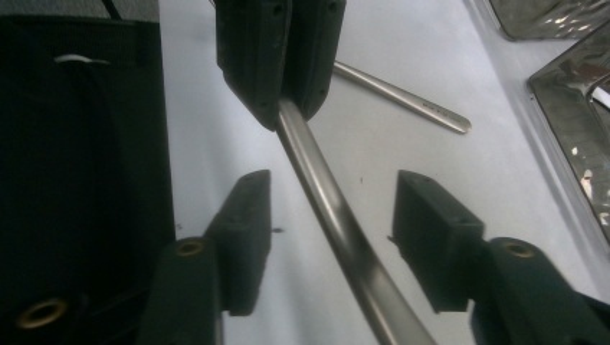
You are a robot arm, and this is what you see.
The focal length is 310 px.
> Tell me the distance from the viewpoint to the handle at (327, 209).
Estimated at 10 centimeters.
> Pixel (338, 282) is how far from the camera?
The depth is 16 centimeters.
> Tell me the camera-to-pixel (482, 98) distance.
Close to 23 centimeters.
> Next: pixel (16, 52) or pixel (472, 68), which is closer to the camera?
Pixel (16, 52) is the nearer one.
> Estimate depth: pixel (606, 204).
About 20 centimeters.
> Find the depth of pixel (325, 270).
Its depth is about 16 centimeters.
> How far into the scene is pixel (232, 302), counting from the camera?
Somewhere near 7 centimeters.
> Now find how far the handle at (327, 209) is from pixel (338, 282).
~8 centimeters
